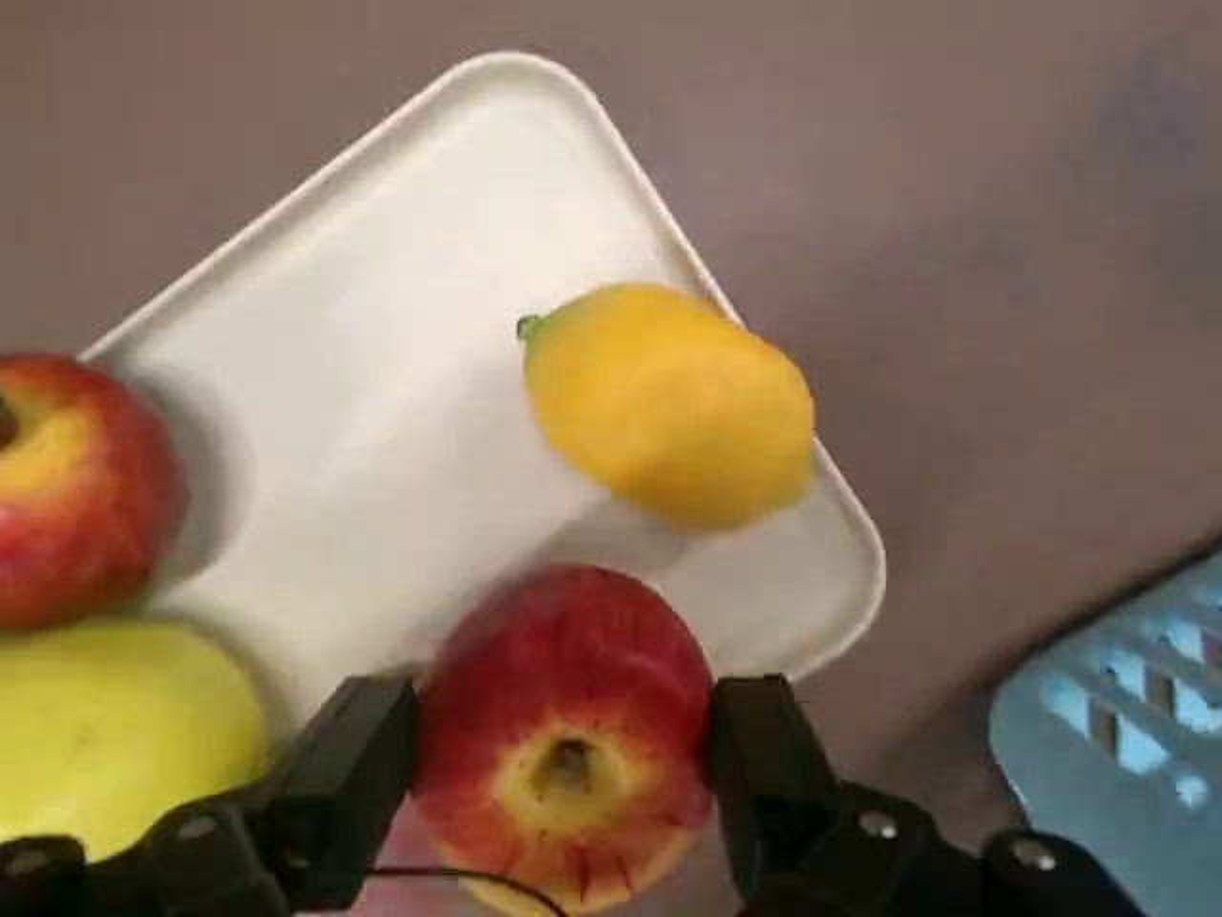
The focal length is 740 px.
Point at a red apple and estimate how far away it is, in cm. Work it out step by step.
Position in the image: (90, 478)
Edges: (92, 369), (92, 610)
Apparent size = 610 − 369 = 241 px
Real size ≈ 6.6 cm
Depth = focal length × real size ÷ apparent size = 740 × 6.6 ÷ 241 = 20.3 cm
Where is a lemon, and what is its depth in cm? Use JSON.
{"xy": [659, 396], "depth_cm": 18.4}
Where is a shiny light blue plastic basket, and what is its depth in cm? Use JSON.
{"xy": [1104, 726], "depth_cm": 26.0}
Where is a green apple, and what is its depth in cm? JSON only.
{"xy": [128, 717], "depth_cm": 19.7}
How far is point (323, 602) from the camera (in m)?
0.256
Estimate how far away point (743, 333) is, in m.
0.193
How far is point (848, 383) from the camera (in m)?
0.245
